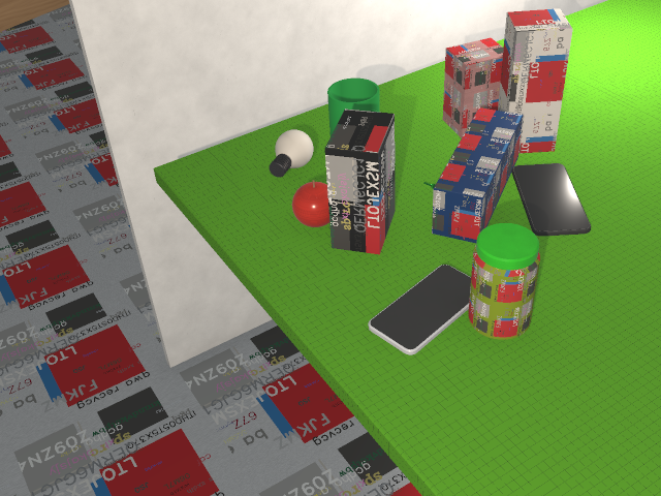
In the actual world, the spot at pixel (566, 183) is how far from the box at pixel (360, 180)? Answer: approx. 33.0 cm
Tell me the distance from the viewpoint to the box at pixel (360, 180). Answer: approx. 96.3 cm
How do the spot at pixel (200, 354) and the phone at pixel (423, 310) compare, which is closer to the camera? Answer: the phone at pixel (423, 310)
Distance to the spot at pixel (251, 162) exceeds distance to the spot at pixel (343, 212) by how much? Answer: approx. 21.2 cm
